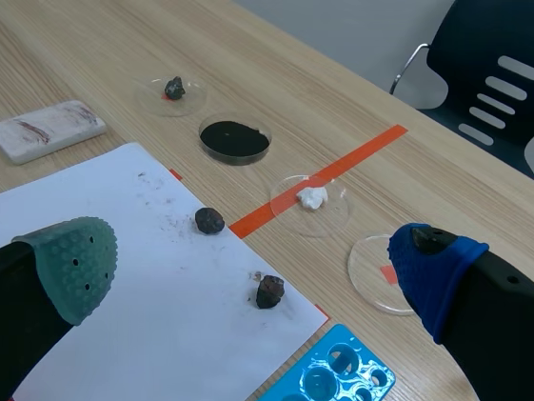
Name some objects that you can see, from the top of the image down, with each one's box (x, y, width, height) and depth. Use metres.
clear glass dish: [136, 74, 72, 43], 0.491 m
dark rock: [165, 76, 21, 24], 0.487 m
clear glass dish: [199, 112, 73, 54], 0.434 m
clear glass dish: [270, 175, 82, 62], 0.407 m
white chunk: [297, 187, 30, 24], 0.403 m
dark rock: [195, 208, 30, 26], 0.355 m
clear glass dish: [347, 234, 67, 81], 0.367 m
dark rock: [256, 275, 29, 34], 0.316 m

